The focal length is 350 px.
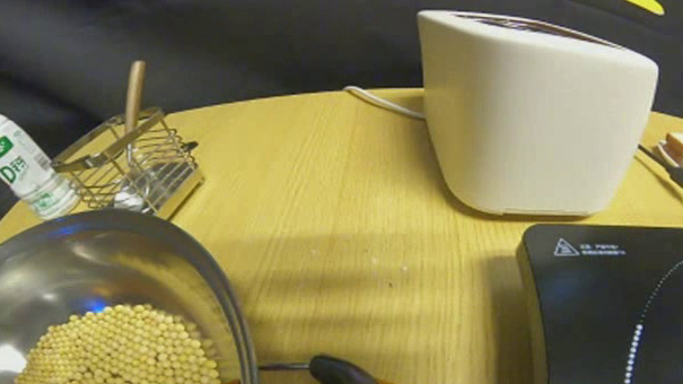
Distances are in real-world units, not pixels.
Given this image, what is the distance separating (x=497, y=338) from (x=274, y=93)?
1.829 ft

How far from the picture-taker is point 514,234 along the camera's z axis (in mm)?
222

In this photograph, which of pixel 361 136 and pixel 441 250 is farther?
pixel 361 136

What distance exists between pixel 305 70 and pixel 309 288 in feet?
1.529

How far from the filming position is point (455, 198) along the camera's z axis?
0.849 ft

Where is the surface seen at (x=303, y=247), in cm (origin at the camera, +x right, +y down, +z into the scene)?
(-2.6, 4.3, 23.1)

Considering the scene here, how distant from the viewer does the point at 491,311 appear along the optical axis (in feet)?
0.564

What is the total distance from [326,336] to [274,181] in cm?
17.5

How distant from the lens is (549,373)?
98 mm

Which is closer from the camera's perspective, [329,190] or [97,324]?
[97,324]

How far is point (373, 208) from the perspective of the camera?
25.7 cm

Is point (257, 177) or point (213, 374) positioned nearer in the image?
point (213, 374)

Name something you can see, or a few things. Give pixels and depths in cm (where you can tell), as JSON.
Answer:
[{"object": "white toaster", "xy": [533, 113], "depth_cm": 16.2}, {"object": "wire utensil rack", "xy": [132, 169]}, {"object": "steel pot", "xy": [87, 333], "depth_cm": 16.4}, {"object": "black induction cooktop", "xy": [663, 333]}, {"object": "round wooden table", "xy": [348, 220], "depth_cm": 24.8}]

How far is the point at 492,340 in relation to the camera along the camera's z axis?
0.157m

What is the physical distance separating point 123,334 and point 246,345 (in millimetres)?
122

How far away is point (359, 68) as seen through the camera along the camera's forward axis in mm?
546

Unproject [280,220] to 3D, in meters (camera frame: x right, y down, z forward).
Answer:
(-0.046, 0.024, 0.258)

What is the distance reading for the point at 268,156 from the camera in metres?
0.349
